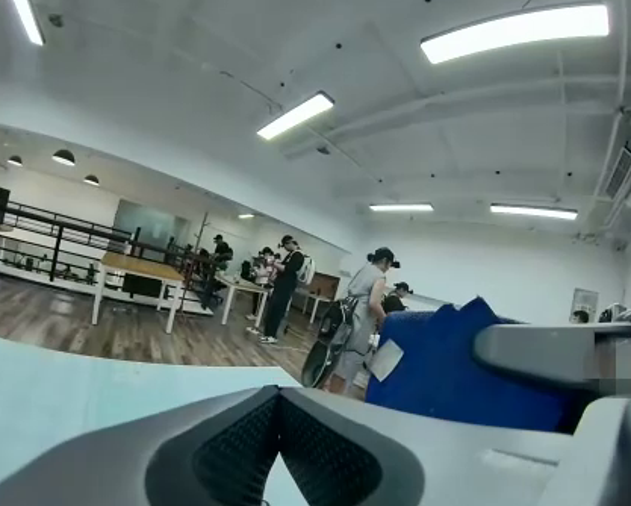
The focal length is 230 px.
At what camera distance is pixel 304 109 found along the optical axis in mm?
2129

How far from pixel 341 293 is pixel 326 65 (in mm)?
4897

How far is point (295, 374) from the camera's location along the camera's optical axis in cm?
253.1

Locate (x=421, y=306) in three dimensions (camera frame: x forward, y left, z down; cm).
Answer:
(457.9, -223.2, 108.0)

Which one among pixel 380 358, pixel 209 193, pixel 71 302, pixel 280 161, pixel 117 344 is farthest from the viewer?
pixel 280 161

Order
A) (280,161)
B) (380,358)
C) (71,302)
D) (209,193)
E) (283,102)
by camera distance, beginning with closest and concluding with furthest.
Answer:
1. (380,358)
2. (71,302)
3. (283,102)
4. (209,193)
5. (280,161)

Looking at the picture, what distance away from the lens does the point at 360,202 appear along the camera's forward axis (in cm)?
544.8

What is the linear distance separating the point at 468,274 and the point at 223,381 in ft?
15.668

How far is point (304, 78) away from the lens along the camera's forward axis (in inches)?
101.99

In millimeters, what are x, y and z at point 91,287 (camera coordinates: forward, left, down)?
(2378, 3269, 439)

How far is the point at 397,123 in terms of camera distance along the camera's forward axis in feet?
9.325

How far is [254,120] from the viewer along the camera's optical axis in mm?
3557

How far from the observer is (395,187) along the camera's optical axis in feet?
14.531

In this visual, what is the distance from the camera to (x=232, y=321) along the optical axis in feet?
12.316

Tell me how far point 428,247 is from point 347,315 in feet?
12.070

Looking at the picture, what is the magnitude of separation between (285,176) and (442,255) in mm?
3587

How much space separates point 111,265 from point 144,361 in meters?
1.099

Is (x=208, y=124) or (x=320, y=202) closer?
(x=208, y=124)

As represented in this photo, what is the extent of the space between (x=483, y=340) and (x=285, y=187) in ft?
15.408

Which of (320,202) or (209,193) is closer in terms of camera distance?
(209,193)

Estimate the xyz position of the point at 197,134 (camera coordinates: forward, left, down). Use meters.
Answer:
(3.214, 1.841, -1.987)

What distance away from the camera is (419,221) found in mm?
5088

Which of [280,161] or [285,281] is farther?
[280,161]
